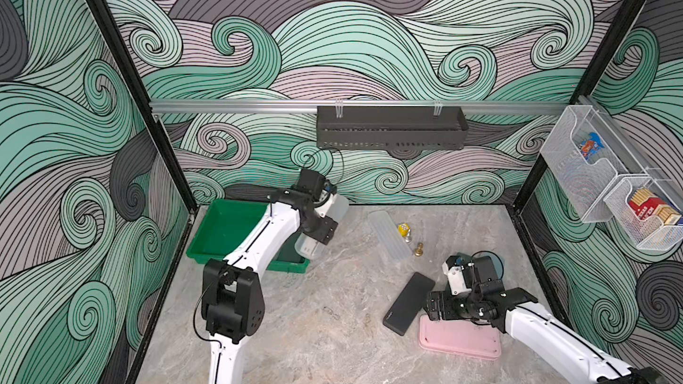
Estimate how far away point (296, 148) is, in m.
1.102
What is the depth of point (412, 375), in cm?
86.0
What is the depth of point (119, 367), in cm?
87.1
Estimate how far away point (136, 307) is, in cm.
94.4
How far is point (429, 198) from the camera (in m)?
1.257
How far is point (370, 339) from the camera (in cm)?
91.7
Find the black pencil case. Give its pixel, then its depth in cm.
(399, 318), 92.6 cm
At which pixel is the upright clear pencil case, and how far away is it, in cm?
(388, 234), 113.6 cm
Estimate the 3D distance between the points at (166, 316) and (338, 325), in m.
0.484
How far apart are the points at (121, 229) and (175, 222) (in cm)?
28.8
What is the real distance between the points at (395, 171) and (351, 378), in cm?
67.9
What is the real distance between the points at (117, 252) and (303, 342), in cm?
52.6
